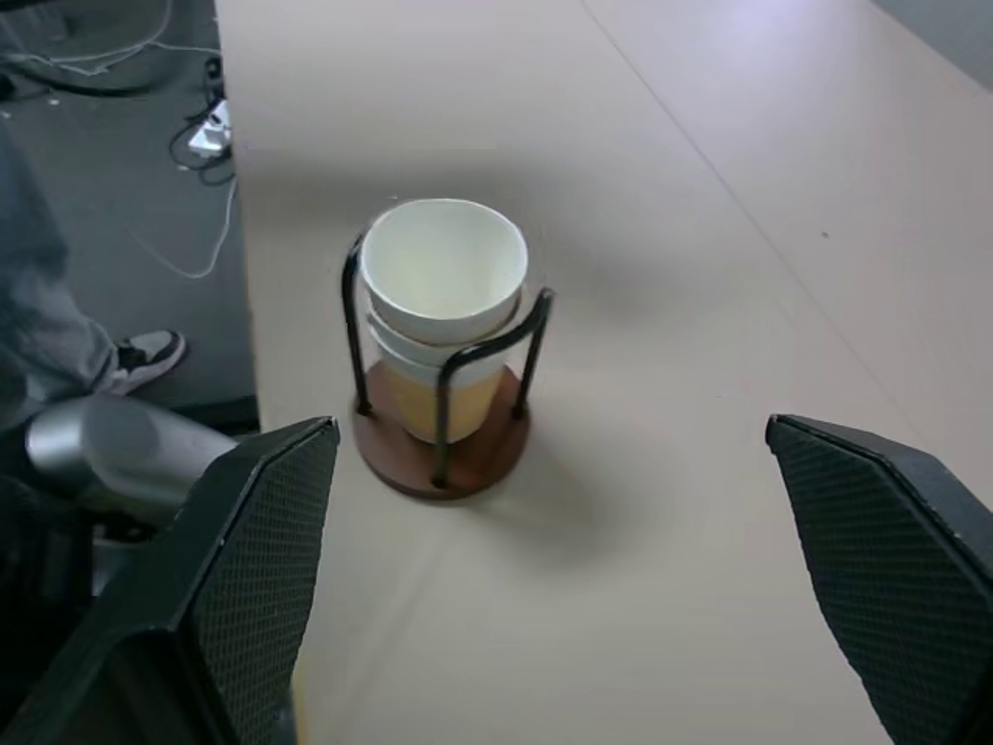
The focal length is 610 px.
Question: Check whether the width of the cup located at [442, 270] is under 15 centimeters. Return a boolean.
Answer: True

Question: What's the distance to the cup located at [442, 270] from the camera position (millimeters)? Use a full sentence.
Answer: The camera sees the cup located at [442, 270] at a depth of 262 millimeters.

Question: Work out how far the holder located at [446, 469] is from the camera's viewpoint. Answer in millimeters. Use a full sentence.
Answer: From where the picture was taken, the holder located at [446, 469] is about 322 millimeters away.

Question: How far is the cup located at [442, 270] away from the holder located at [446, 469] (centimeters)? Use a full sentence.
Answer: From the cup located at [442, 270] to the holder located at [446, 469] it is 11.2 centimeters.

